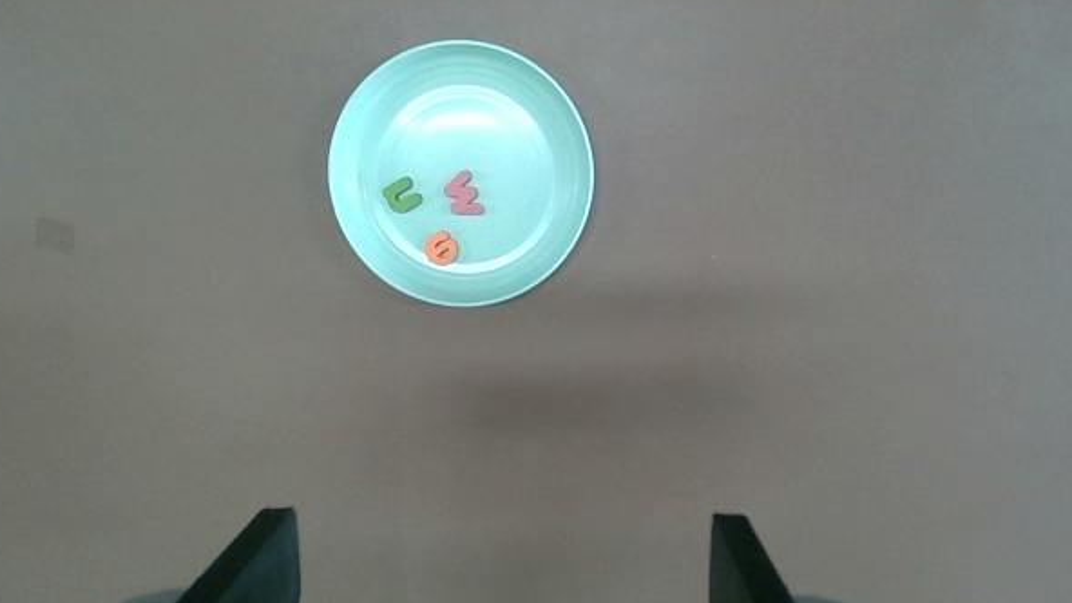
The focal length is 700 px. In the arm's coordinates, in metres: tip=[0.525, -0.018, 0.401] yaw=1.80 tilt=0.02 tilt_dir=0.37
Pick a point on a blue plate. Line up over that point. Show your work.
Blue plate: at (462, 156)
Where the gripper would land: (536, 283)
Error right in the image ≈ -0.056 m
Error up in the image ≈ 0.097 m
Image right, in the arm's axes = (cos(yaw), sin(yaw)) = (cos(1.80), sin(1.80)) = (-0.227, 0.974)
Image up, in the arm's axes = (-sin(yaw), cos(yaw)) = (-0.974, -0.227)
Move = error right × image right + error up × image up = -0.056 × (-0.227, 0.974) + 0.097 × (-0.974, -0.227) = (-0.082, -0.077) m
Target = tip + move = (0.525, -0.018) + (-0.082, -0.077) = (0.443, -0.095) m
Length of the move = √((-0.082)² + (-0.077)²) = 0.112 m
Lined up before moving (within 0.02 m)? 0.112 ≥ 0.02, so no
